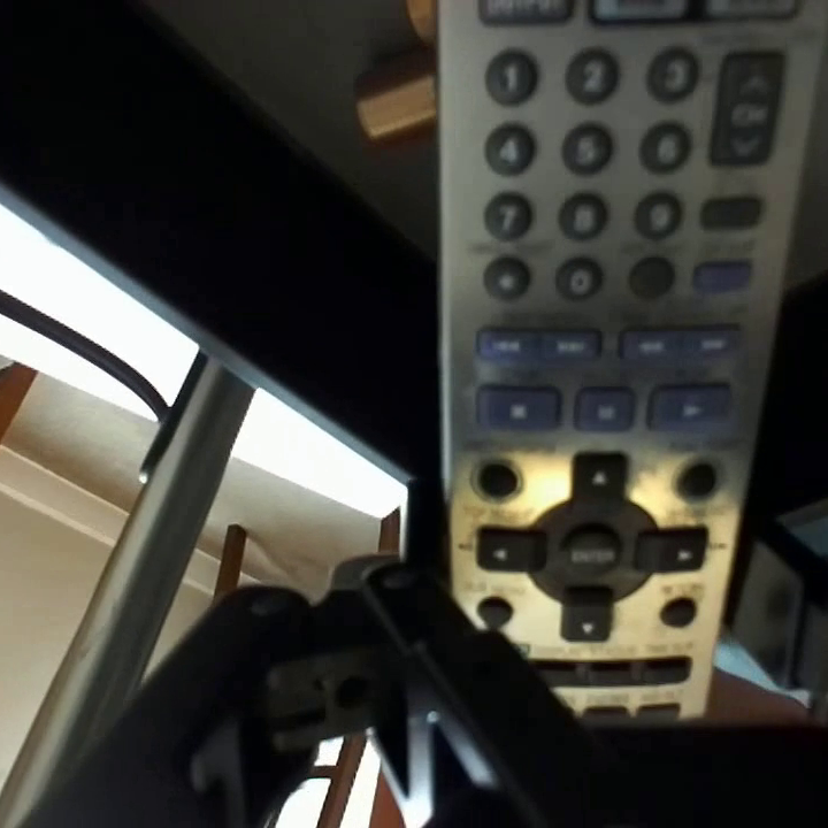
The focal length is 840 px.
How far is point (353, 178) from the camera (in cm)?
17.7
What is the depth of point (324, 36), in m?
0.152
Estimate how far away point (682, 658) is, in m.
0.150
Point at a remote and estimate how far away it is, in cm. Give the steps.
Position in the image: (600, 380)
Edges: (441, 360), (769, 360)
Apparent span = 769 - 441 = 328 px
True span ≈ 4.9 cm
Depth = focal length * true span / apparent span = 840 * 4.9 / 328 = 12.5 cm
